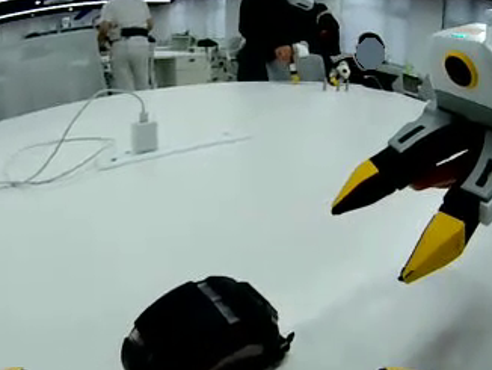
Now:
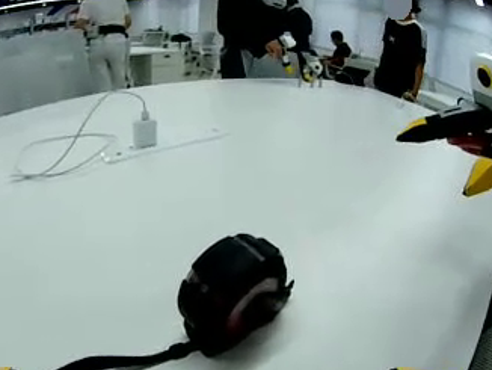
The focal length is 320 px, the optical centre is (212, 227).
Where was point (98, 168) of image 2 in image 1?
[89, 175]
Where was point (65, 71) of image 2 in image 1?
[80, 74]
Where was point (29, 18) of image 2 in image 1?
[56, 23]
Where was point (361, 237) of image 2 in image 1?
[388, 267]
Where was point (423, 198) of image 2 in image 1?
hidden
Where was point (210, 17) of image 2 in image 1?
[234, 21]
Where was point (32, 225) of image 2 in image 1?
[5, 240]
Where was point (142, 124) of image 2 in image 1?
[140, 127]
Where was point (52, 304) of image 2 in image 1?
[4, 336]
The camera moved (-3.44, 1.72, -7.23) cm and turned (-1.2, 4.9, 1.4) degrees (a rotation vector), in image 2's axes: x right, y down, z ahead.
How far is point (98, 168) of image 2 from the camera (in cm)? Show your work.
Same point in image 1: (89, 175)
Lens distortion: too large to triangulate
Estimated depth: about 50.8 cm
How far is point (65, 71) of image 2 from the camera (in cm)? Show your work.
Same point in image 1: (80, 74)
Lens distortion: too large to triangulate
Estimated depth: about 95.9 cm
